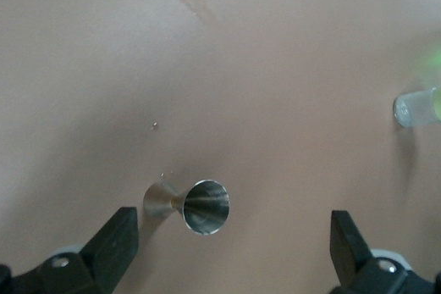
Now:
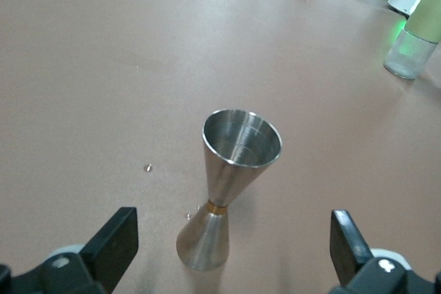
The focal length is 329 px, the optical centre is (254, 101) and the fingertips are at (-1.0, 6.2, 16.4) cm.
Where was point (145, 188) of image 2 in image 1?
[145, 144]
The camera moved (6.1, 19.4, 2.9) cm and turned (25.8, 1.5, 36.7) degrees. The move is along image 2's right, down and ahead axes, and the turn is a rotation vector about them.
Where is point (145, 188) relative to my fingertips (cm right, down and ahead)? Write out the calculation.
In image 1: (145, 144)
Lens distortion: small
With the camera's turn undone = (145, 144) rotated by (-25.8, -1.5, -36.7) degrees = (222, 388)
Shift in y = 388 - 188 = 200 px
Pixels from centre = 388 - 101 = 287 px
Depth = (focal length · move down - pixels from centre · move ahead) / shift = (329 · 19.4 - 287 · 2.9) / 200 = (6382.6 - 832.3) / 200 = 5550.3 / 200 = 27.8 cm
Right of the camera = (x - centre x) · depth / focal length = (145 - 254) · 27.8 / 329 = -9.2 cm
Down from the camera = (y - centre y) · depth / focal length = (188 - 101) · 27.8 / 329 = 7.4 cm
Offset = (right, down, depth) - fingertips = (-9.2, 7.4, 27.8) - (-1.0, 6.2, 16.4) = (-8.2, 1.2, 11.4) cm
Is that point where the fingertips would close? no
